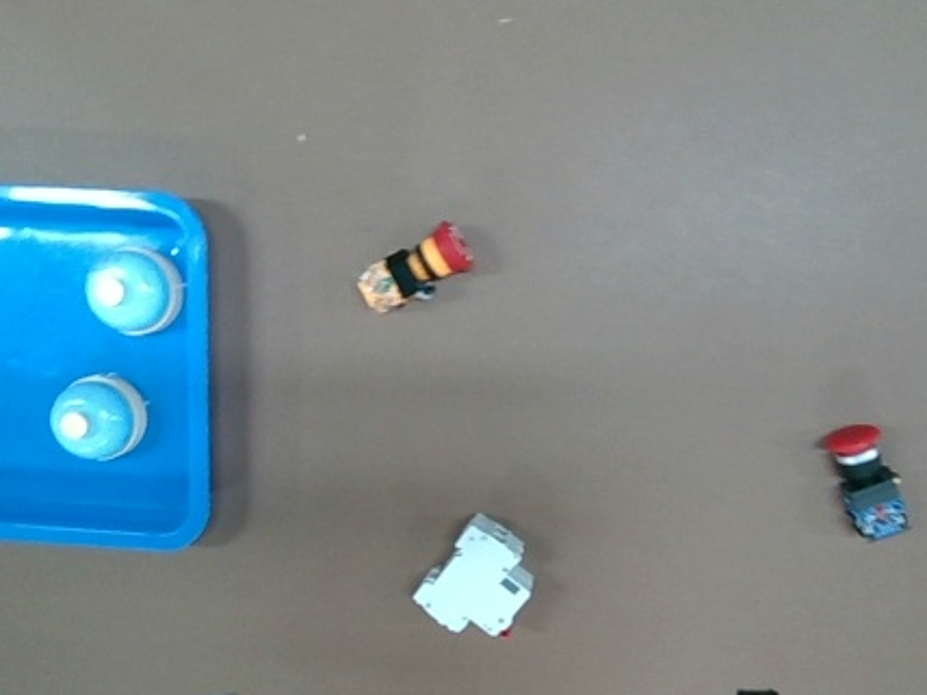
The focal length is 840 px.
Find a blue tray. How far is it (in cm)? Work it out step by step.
Pixel: (7, 334)
Opposite edges: (28, 187), (28, 540)
Size in the image = 540 - 187 = 353 px
Real size ≈ 26.1 cm
Distance from the camera = focal length * real size / size in the image = 840 * 26.1 / 353 = 62.1 cm
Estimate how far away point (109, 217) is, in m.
0.610
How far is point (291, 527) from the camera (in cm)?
65.0
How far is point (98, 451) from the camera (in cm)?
61.2
